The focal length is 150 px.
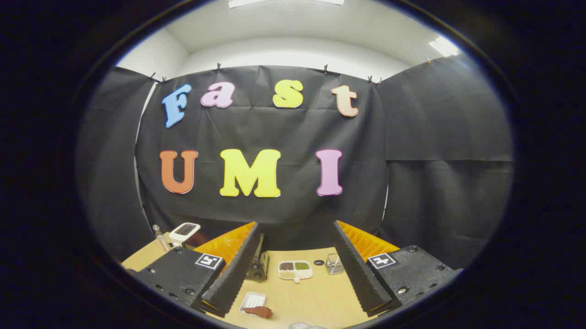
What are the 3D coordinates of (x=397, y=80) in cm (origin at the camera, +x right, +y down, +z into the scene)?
(69.8, -69.2, 65.9)

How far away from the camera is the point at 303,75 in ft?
2.834

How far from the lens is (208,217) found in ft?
2.324

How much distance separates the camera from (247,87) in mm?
801

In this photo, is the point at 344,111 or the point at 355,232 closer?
the point at 355,232

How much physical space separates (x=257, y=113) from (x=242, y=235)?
85.0cm

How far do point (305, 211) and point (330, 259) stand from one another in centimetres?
35.2

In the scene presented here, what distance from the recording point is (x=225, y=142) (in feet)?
2.549

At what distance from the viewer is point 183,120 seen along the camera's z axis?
0.707 meters

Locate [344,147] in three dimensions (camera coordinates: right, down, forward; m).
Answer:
(0.287, -0.135, 0.852)

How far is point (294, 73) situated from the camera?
2.795ft

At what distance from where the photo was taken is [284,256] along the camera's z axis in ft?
2.176

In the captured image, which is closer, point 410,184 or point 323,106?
point 410,184

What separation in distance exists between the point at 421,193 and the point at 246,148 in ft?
3.425

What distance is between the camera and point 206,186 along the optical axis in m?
0.733

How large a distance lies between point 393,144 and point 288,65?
3.228 ft

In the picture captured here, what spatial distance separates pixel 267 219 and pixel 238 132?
598 millimetres

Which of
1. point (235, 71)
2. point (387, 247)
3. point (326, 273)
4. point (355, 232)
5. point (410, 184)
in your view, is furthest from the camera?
point (235, 71)

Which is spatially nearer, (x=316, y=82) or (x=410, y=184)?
(x=410, y=184)

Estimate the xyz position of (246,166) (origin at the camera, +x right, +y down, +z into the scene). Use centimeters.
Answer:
(-28.2, -0.2, 79.7)

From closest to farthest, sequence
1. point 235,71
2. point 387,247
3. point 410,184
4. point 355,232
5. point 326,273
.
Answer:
point 387,247 < point 355,232 < point 326,273 < point 410,184 < point 235,71

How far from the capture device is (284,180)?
81.9 centimetres

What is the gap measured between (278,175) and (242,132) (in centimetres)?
35.6
